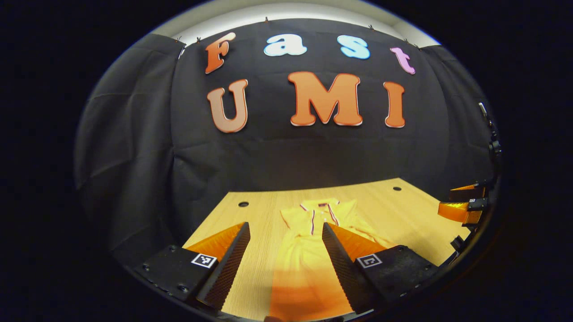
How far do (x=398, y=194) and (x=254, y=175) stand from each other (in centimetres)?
83.2

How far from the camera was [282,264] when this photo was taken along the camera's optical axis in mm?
308

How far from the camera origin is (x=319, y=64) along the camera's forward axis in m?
0.578

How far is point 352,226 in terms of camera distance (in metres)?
0.436

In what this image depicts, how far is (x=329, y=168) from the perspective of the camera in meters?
0.796

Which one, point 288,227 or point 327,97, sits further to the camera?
point 327,97

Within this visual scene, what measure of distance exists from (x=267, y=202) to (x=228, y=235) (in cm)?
60.4

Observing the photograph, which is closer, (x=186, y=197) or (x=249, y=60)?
(x=249, y=60)

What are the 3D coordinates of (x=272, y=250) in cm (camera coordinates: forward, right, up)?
(37.0, -4.4, -31.1)

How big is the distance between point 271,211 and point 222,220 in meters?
0.224

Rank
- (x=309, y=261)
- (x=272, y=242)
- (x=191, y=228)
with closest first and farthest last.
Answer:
(x=309, y=261) → (x=272, y=242) → (x=191, y=228)

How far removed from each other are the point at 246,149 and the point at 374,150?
74.0 cm

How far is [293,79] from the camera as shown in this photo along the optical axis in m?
0.607

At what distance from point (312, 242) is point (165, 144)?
97.6 cm

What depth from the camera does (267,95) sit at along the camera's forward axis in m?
0.646

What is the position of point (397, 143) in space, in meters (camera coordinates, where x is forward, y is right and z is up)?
(0.721, 0.722, 0.148)

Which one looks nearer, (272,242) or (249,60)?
(272,242)

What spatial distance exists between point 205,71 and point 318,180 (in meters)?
1.060

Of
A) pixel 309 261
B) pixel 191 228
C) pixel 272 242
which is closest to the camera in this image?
pixel 309 261

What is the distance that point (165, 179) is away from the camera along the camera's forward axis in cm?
62.6

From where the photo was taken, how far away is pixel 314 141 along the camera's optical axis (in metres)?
0.733

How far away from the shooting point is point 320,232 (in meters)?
0.440

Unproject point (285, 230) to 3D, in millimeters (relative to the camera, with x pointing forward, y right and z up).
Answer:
(470, -4, -281)
